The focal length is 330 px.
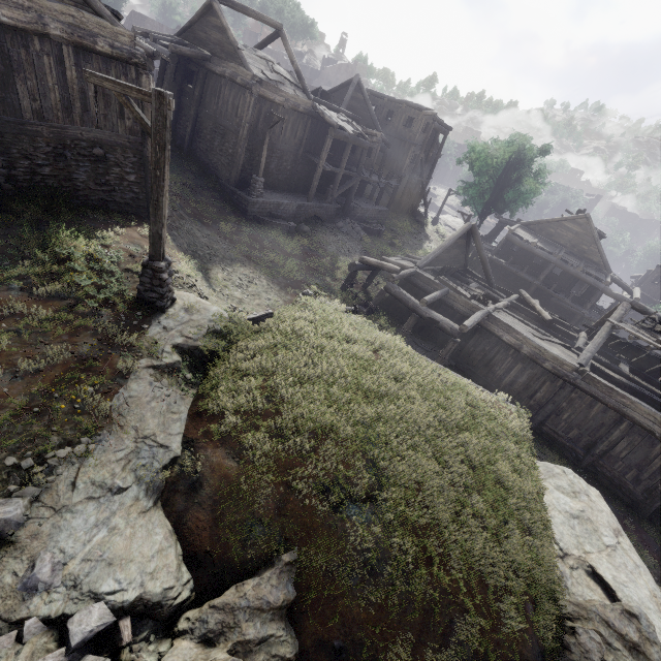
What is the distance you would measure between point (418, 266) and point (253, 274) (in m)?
9.32

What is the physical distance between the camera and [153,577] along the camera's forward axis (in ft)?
15.1

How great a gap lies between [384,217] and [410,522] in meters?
29.3

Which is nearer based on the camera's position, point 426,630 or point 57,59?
point 426,630

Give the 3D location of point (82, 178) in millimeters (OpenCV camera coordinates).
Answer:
(-8414, -5160, 11195)

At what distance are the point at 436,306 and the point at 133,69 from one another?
1584 centimetres

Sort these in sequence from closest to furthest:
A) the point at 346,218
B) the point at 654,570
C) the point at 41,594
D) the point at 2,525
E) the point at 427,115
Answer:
the point at 41,594 < the point at 2,525 < the point at 654,570 < the point at 346,218 < the point at 427,115

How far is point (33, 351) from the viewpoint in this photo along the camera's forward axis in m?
6.34

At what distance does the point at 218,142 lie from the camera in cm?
2100

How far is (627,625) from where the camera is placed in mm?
6930

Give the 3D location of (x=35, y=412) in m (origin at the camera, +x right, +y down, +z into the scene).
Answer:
(-4.67, 1.30, 5.23)

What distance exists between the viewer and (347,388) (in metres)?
7.66

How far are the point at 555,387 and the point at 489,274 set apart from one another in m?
9.31

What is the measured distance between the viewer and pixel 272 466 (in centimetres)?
606

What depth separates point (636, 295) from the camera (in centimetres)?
2638

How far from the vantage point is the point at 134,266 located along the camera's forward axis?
9648mm

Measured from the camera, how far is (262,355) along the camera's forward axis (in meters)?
7.97

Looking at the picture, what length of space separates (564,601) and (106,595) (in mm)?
8932

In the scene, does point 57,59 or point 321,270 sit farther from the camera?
point 321,270

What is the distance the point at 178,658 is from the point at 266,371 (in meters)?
4.72

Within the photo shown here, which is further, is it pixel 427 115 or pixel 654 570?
pixel 427 115

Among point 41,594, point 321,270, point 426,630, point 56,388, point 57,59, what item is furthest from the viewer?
point 321,270

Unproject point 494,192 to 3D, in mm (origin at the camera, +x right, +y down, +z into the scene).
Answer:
(19983, -16831, 40344)
